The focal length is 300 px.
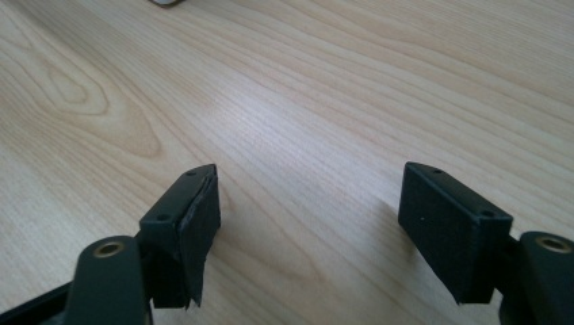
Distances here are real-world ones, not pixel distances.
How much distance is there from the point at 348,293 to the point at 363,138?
0.061 metres

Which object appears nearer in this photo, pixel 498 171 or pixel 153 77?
pixel 498 171

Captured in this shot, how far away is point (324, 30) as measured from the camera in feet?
0.528

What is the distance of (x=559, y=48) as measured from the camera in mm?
152

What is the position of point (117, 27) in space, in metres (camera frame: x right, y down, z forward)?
(-0.095, -0.075, 0.163)

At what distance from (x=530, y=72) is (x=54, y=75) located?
0.769 ft

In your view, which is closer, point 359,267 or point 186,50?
point 359,267

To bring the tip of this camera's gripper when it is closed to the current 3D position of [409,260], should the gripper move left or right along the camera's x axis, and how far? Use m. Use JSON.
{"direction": "right", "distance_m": 0.033}

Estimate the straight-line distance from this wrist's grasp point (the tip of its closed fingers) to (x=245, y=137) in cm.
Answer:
3.4

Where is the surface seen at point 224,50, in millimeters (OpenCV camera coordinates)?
(-33, -58, 153)

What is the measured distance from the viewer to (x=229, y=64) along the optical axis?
5.83 inches

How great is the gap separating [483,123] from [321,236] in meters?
0.089

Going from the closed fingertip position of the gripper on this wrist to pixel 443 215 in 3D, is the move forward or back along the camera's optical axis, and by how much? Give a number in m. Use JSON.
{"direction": "back", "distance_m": 0.042}

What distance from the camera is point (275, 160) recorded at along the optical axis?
0.119m

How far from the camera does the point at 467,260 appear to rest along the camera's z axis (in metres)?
0.063

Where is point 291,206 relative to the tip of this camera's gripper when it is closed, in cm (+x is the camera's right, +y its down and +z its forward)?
(-0.7, 1.0, -0.3)

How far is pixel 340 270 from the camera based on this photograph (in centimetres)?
9.8

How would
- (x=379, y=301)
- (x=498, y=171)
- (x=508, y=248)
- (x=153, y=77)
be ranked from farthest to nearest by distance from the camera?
1. (x=153, y=77)
2. (x=498, y=171)
3. (x=379, y=301)
4. (x=508, y=248)

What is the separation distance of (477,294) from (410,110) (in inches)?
3.41

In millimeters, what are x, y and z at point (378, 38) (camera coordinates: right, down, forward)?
(49, -66, 157)

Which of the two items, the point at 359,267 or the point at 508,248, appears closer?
the point at 508,248

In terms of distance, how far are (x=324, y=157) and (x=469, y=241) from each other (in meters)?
0.065

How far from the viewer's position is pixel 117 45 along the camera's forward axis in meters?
0.156

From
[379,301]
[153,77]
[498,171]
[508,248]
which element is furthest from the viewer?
[153,77]

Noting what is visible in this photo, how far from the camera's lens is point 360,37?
0.157 meters

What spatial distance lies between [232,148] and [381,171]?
61 millimetres

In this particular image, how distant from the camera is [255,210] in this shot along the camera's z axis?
0.357ft
